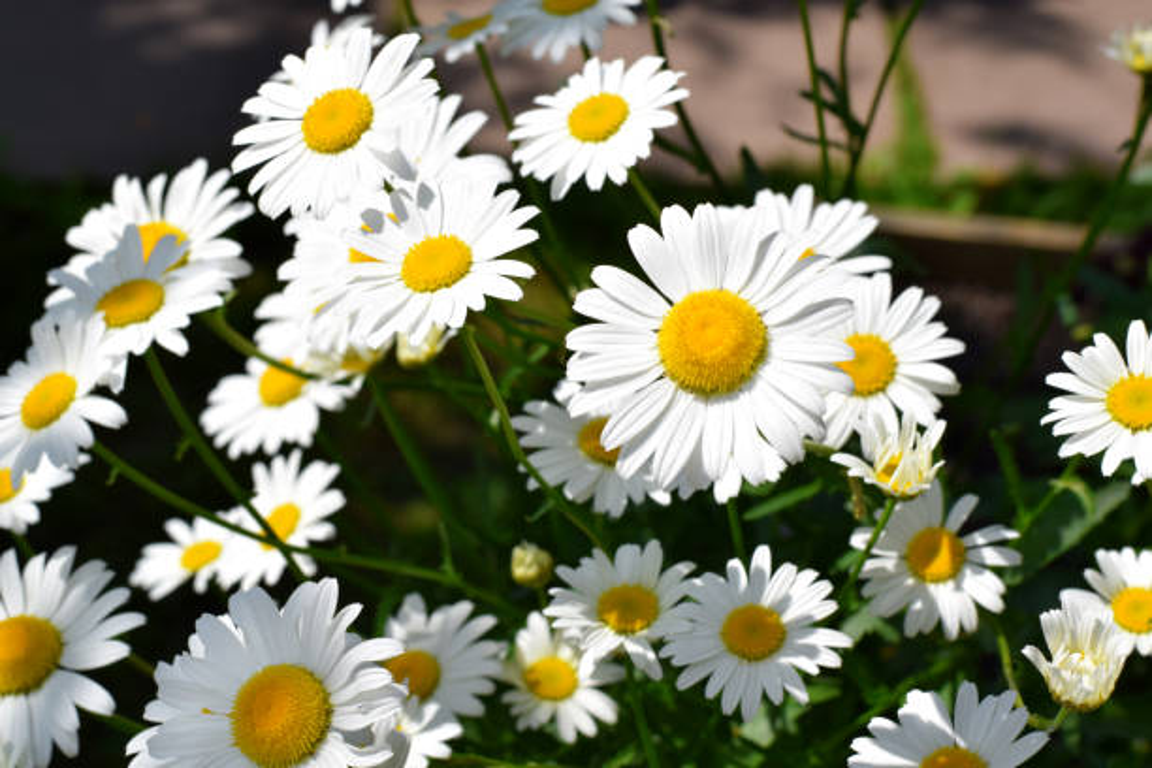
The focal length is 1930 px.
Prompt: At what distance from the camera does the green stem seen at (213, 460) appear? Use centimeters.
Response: roughly 40.1 cm

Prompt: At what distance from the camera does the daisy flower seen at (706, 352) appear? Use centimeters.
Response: roughly 34.5 cm

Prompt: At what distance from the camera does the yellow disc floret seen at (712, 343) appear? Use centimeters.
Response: roughly 34.5 cm

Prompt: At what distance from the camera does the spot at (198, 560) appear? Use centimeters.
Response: roughly 46.6 cm

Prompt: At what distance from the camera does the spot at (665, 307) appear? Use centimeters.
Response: roughly 35.5 cm

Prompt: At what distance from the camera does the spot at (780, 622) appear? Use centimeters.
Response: roughly 36.9 cm

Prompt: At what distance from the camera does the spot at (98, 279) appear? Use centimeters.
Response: roughly 40.2 cm

